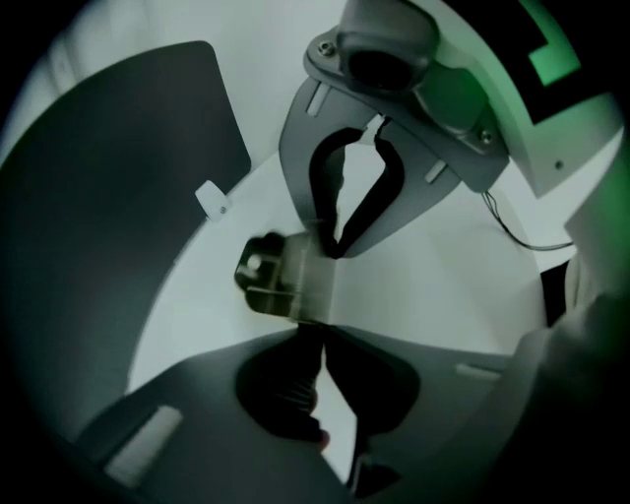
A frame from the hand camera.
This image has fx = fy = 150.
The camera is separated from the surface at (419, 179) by six centimetres.
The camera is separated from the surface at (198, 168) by eighteen centimetres.
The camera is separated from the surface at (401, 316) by fifteen centimetres.
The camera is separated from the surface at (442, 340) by thirteen centimetres.
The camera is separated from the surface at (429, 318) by fourteen centimetres.
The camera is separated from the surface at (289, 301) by ten centimetres.
